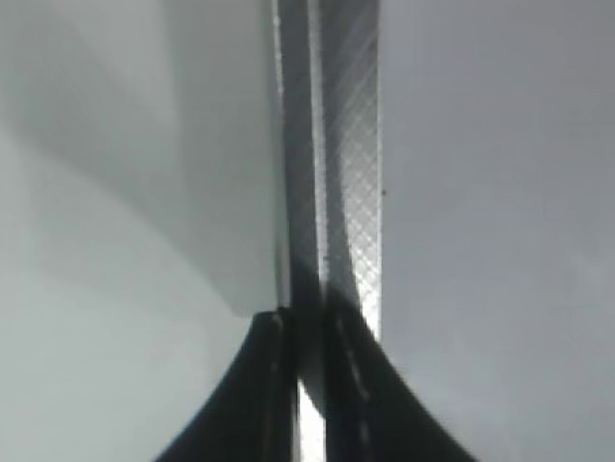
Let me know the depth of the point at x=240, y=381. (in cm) Approximately 9 cm
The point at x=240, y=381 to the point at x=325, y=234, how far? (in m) Approximately 0.04 m
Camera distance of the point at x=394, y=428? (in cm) Approximately 8 cm
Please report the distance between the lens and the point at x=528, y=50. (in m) Approximately 0.12 m
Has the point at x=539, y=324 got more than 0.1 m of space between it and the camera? Yes
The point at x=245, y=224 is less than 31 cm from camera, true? Yes
